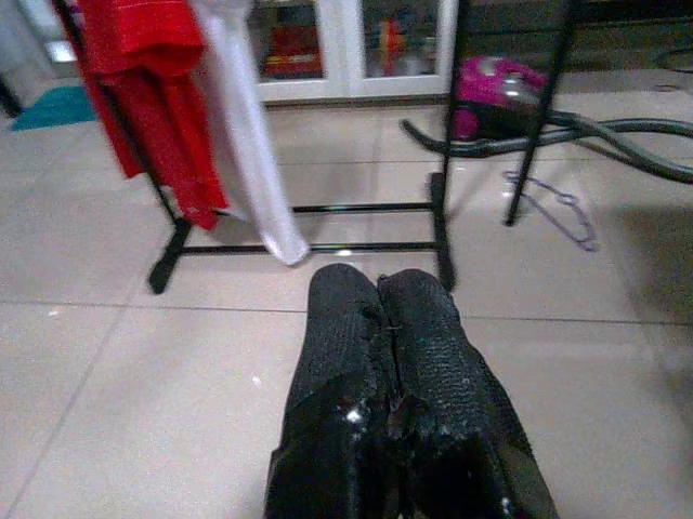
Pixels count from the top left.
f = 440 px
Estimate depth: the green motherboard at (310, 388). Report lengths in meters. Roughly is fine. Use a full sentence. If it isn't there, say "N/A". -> N/A
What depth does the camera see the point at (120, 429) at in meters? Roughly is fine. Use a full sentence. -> From the lens, the point at (120, 429) is about 0.77 m away.
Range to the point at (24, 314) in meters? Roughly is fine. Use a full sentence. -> The depth of the point at (24, 314) is 0.98 m.
